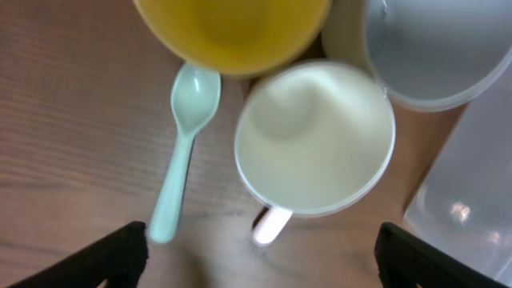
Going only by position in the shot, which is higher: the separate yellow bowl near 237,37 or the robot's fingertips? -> the separate yellow bowl near 237,37
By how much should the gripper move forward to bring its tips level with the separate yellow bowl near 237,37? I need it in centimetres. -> 12.3
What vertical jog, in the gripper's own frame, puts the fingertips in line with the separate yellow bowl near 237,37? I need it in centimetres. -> 6.0 up
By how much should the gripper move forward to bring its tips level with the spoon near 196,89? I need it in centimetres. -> 10.8
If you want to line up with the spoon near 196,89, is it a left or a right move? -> left
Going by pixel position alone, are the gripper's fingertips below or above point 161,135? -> below
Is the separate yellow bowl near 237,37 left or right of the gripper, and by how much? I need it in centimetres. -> 1.4 left
